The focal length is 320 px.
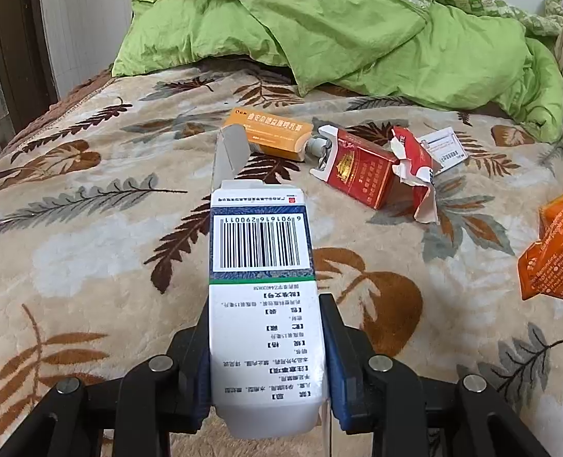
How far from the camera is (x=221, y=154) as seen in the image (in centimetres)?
15.4

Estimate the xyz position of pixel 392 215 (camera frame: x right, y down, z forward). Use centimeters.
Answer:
(10.7, -1.2, 29.3)

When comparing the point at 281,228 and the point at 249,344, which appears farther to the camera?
the point at 281,228

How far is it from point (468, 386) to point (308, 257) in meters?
0.065

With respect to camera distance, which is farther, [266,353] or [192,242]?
[192,242]

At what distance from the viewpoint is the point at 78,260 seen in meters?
0.221

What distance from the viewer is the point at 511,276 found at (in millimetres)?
231

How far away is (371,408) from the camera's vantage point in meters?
0.068

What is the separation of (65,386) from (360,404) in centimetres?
7.6

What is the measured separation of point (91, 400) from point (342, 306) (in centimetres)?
17.0

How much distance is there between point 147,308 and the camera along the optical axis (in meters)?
0.196

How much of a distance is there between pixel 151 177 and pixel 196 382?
0.285m

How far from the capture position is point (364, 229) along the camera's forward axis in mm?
276

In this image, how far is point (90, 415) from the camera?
6.0 centimetres

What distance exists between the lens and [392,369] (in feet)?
0.249

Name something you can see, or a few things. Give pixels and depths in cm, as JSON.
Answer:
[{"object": "leaf-print blanket", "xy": [76, 238], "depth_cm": 24.0}, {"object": "crumpled green duvet", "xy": [324, 27], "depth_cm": 48.2}]

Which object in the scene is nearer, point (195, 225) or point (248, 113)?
point (195, 225)

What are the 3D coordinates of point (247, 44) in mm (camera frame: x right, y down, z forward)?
(-58, -328, 495)
